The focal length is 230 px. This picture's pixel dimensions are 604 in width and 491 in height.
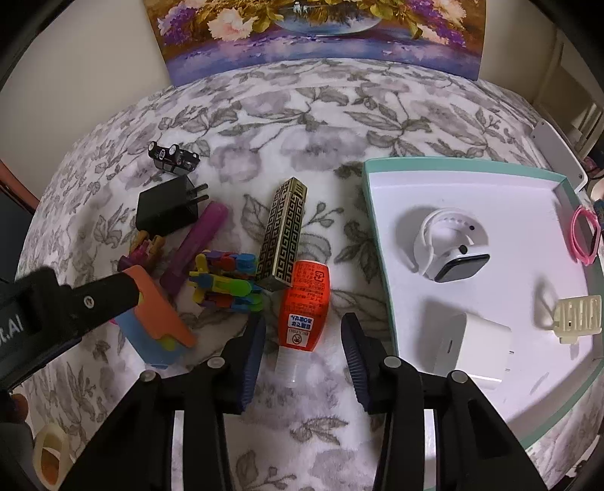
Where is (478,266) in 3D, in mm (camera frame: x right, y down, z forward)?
(113, 4, 115)

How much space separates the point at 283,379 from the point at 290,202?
114mm

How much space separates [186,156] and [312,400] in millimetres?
229

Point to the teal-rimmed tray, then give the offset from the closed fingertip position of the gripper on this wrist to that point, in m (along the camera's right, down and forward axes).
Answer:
(372, 212), offset (0.041, -0.065, 0.001)

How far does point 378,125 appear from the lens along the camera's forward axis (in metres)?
0.195

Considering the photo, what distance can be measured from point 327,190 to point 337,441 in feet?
0.592

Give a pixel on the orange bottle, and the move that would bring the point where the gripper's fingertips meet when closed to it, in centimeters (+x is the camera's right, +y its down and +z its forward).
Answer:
[304, 311], offset (0.1, -0.8, -0.2)

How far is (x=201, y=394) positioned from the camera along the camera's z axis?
0.061m

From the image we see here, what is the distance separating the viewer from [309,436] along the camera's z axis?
11.5 cm

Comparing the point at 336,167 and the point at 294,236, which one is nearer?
the point at 294,236

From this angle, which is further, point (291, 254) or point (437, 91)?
point (437, 91)

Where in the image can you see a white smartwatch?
(447, 247)

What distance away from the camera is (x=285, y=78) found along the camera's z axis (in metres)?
0.253

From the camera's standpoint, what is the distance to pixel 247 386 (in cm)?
7.3

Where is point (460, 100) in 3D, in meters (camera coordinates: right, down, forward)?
(0.225, -0.223, 0.208)

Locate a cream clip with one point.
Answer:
(578, 319)

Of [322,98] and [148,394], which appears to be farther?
[322,98]

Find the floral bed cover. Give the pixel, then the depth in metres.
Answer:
[340,125], 0.201 metres

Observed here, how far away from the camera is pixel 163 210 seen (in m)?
0.158

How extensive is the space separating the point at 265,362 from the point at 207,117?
0.264m

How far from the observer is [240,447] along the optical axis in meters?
0.115

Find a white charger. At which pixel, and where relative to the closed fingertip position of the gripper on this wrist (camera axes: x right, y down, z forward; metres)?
(474,346), offset (0.095, 0.011, -0.034)

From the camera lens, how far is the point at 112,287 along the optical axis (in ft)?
0.258
